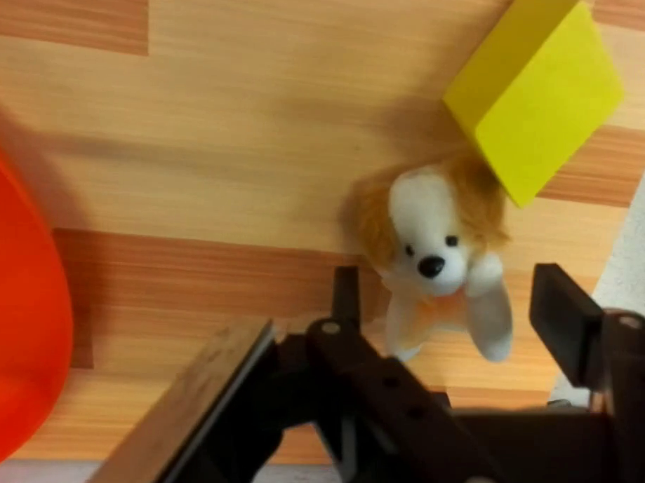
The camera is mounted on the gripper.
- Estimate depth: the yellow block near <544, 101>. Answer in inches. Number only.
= 5.0
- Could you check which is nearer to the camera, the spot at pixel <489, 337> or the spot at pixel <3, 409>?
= spot at pixel <489, 337>
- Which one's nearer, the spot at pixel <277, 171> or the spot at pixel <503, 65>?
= spot at pixel <503, 65>
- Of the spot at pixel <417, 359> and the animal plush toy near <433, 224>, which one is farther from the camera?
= spot at pixel <417, 359>
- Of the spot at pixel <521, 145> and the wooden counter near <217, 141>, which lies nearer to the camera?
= spot at pixel <521, 145>
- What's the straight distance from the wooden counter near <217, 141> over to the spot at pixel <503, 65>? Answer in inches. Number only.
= 3.6
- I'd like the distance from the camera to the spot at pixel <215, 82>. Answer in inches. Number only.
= 6.5
